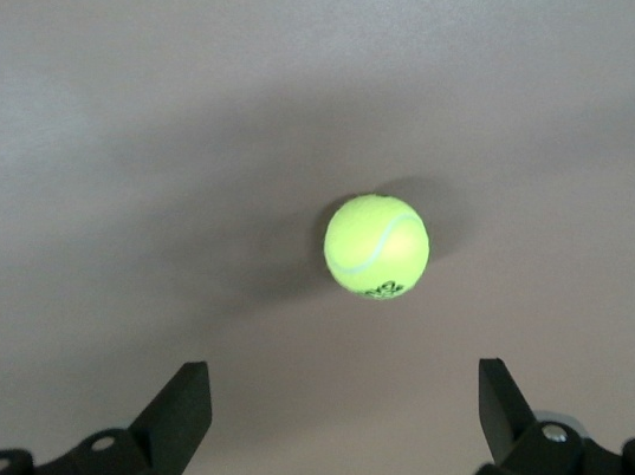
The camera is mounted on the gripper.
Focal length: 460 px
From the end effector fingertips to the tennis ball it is 12.0 cm.
